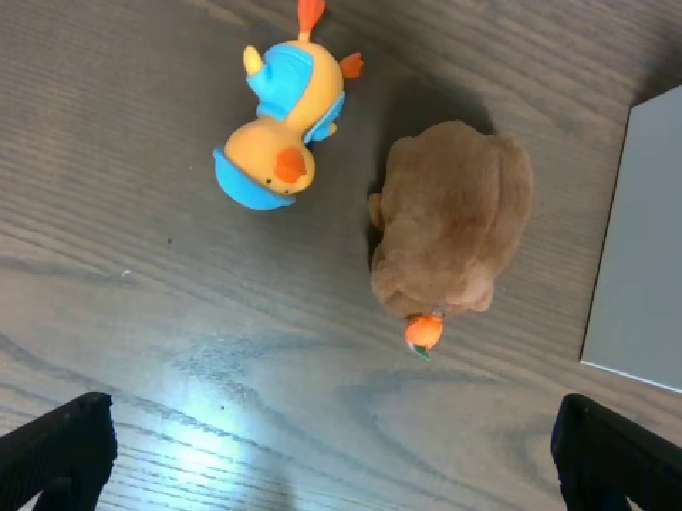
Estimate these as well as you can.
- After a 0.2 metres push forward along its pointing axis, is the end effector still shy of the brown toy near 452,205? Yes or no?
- No
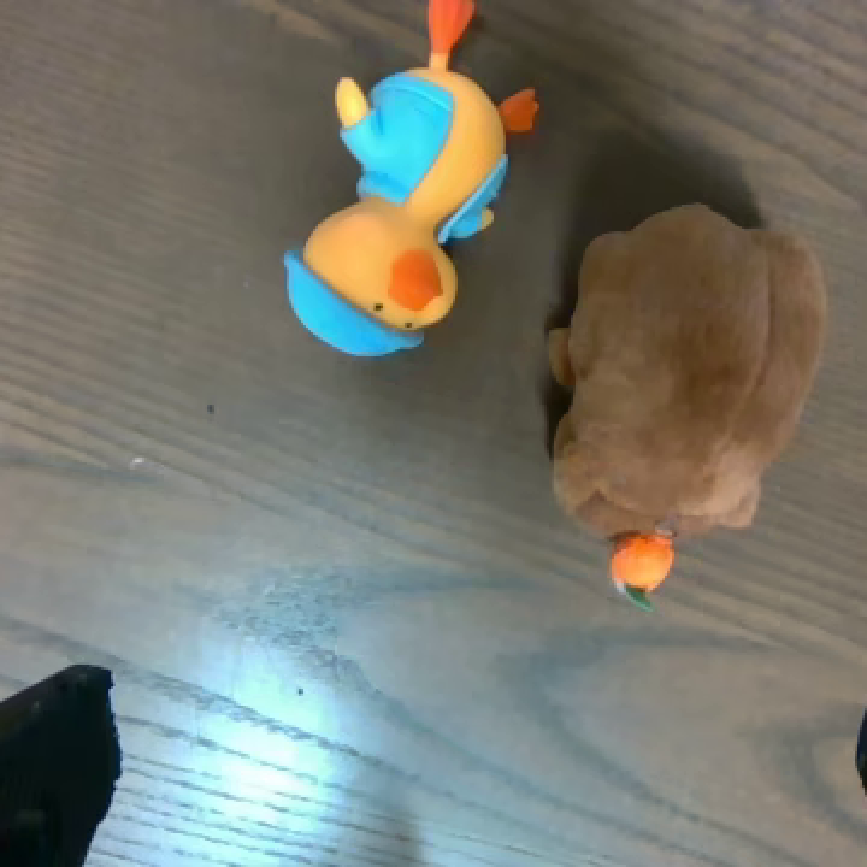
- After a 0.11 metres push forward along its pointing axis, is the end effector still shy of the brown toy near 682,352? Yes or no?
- Yes
